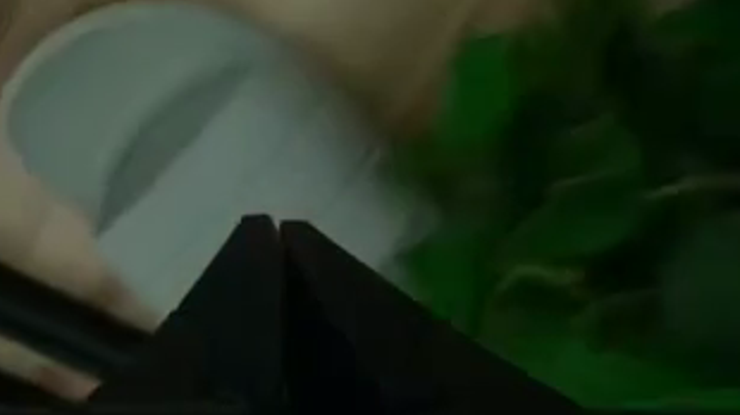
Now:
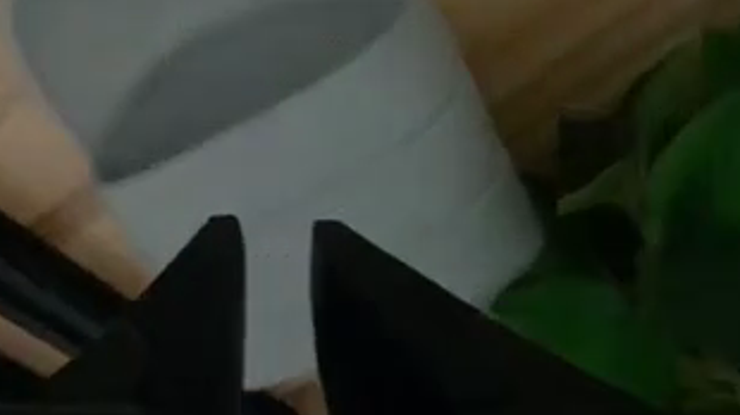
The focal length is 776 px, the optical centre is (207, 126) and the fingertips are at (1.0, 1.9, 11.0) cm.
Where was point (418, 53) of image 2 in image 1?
[281, 87]
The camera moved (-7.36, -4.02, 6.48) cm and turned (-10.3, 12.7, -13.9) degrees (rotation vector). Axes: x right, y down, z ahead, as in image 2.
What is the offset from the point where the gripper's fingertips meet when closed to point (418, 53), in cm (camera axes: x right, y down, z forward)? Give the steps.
Same point in image 1: (281, 87)
Lens distortion: small
Without the rotation = (281, 87) rotated by (10.3, -12.7, 13.9) degrees = (134, -57)
Disparity in x = 134 - 418 = -284 px
Pixels from centre = 134 - 207 = -73 px
Depth = (focal length * move right - pixels from centre * move ahead) / disparity = (776 * (-7.36) - (-73) * 6.48) / (-284) = (-5711.36 - (-473.04)) / (-284) = -5238.32 / (-284) = 18.4 cm
Right of the camera = (x - centre x) * depth / focal length = (418 - 207) * 18.4 / 776 = 5.0 cm
Down from the camera = (y - centre y) * depth / focal length = (53 - 126) * 18.4 / 776 = -1.7 cm
From the fingertips = (right, down, depth) - fingertips = (5.0, -1.7, 18.4) - (1.0, 1.9, 11.0) = (4.0, -3.6, 7.4) cm
If I closed now, would that point be between the fingertips? no
